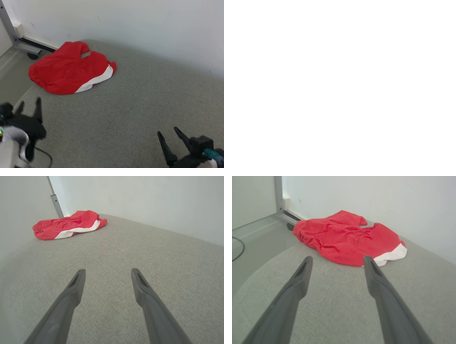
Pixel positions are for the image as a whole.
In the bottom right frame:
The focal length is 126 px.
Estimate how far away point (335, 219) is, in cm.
44.4
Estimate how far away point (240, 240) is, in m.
0.75
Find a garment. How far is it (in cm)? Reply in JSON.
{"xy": [347, 240], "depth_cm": 33.8}
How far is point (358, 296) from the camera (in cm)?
24.7
